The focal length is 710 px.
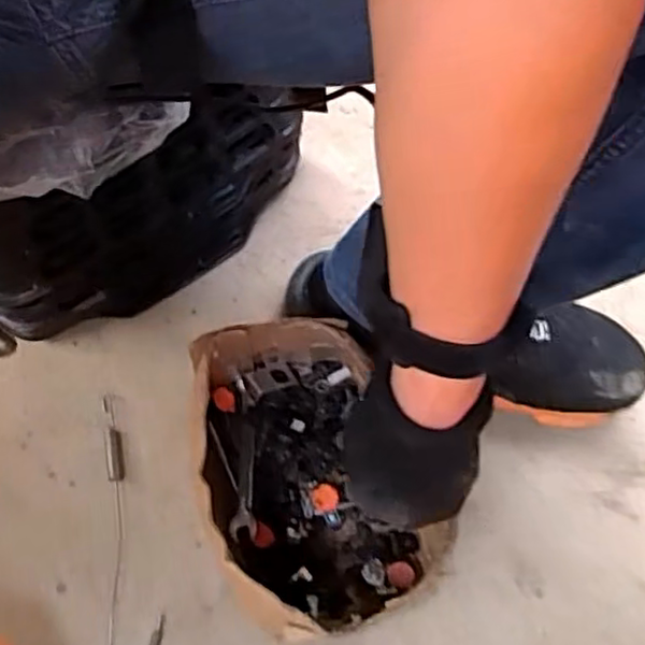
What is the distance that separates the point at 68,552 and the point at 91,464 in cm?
6.7

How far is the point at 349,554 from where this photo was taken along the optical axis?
21.85 inches

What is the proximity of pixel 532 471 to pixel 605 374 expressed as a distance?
9.4 cm

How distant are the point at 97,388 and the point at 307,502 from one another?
0.194 meters

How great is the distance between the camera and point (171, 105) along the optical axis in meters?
0.473

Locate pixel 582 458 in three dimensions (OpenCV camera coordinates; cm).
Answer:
(19.3, 10.2, 60.1)

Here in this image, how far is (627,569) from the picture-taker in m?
0.577

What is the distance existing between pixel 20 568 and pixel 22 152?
31.9 cm

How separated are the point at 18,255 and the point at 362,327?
252 millimetres

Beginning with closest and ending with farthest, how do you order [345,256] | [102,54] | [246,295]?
[102,54] < [345,256] < [246,295]

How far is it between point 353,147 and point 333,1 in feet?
1.199

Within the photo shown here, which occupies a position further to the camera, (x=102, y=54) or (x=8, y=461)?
(x=8, y=461)

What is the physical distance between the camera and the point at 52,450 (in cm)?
55.6

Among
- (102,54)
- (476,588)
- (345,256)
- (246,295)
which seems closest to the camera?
(102,54)

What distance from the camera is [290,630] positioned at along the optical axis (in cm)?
46.1

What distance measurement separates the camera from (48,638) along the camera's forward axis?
513 mm

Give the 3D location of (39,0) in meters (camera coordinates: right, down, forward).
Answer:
(-0.127, -0.145, 0.290)

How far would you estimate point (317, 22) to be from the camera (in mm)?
319

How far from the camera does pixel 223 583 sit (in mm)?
543

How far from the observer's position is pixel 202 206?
1.842 feet

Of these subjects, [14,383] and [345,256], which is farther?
[14,383]

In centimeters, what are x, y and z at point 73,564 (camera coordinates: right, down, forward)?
(-19.3, 18.4, 53.0)

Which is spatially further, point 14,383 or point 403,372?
point 14,383
